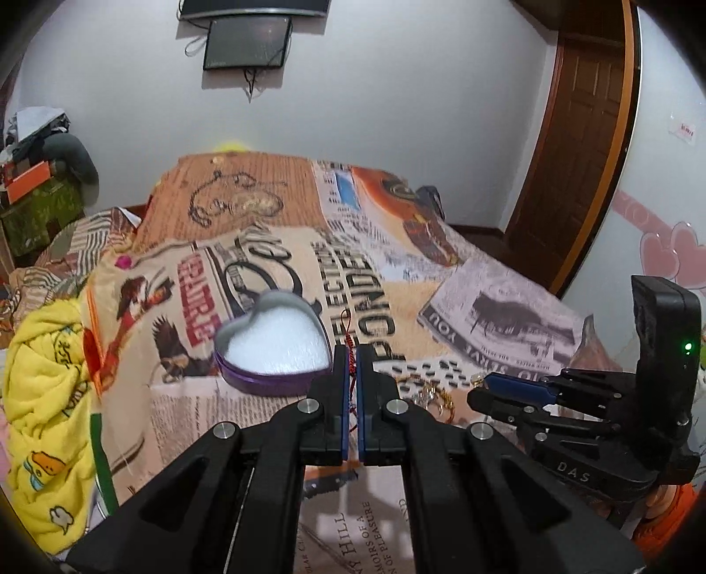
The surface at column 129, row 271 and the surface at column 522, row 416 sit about 56.5 cm from each other.
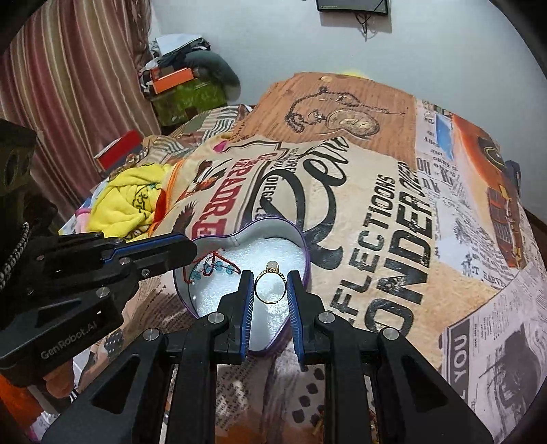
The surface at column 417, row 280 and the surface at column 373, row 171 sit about 14.3 cm from each other.
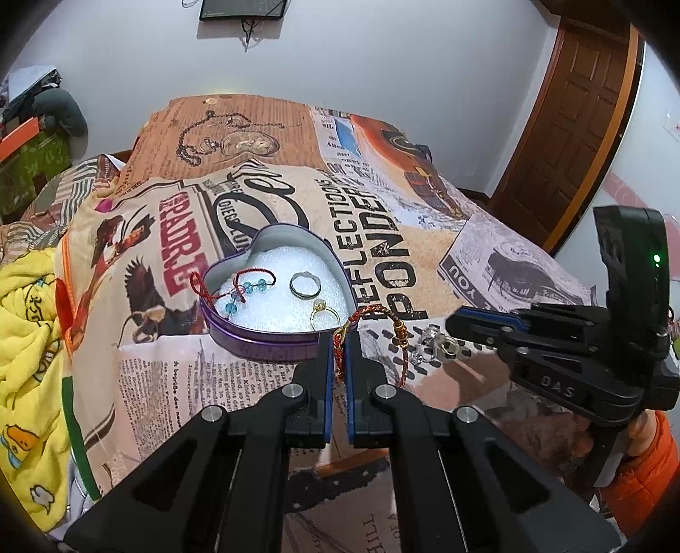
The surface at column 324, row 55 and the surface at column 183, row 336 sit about 142.1 cm from each other.
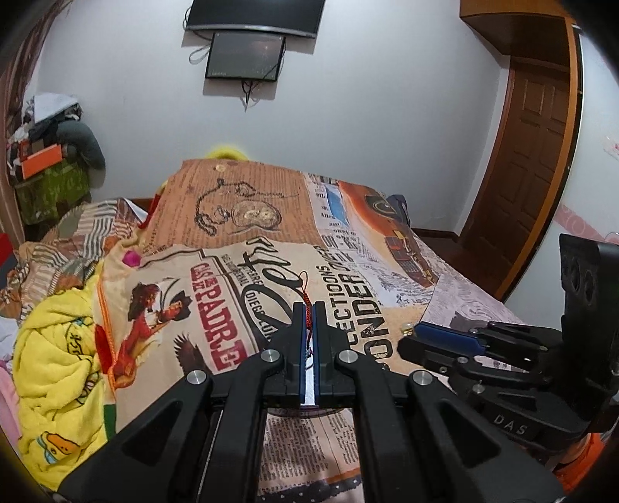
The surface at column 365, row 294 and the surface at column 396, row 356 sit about 10.5 cm from each other.
